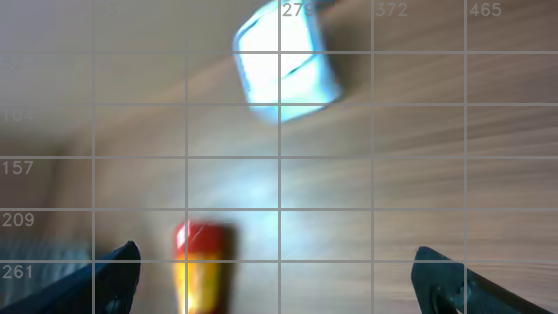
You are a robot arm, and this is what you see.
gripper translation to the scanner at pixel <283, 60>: right by 0.7cm, up by 3.4cm, forward by 28.6cm
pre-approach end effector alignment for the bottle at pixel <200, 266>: left by 10.3cm, down by 22.3cm
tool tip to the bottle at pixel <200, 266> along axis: 21.1cm
